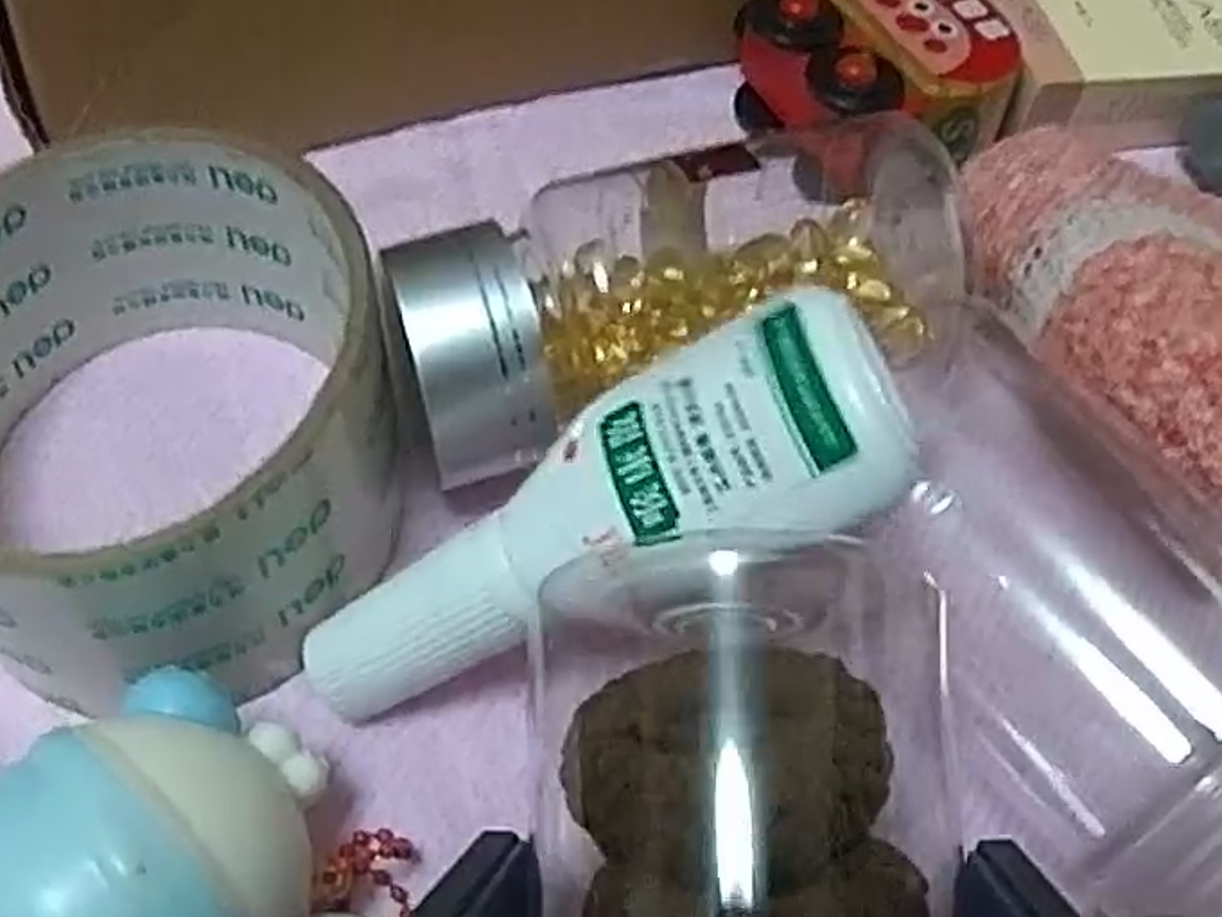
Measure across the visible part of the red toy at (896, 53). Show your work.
Real span: about 5.5 cm
Edge pixels: (738, 27), (1018, 73)
Apparent span = sqrt((1018 - 738)^2 + (73 - 27)^2) = 284 px
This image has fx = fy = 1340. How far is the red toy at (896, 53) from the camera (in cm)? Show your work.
Depth = focal length * real span / apparent span = 1340 * 5.5 / 284 = 26.0 cm
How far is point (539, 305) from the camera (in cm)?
19.3
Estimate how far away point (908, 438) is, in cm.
16.3
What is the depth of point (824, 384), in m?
0.163
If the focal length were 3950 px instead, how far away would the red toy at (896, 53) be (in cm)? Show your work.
Depth = focal length * real span / apparent span = 3950 * 5.5 / 284 = 76.5 cm
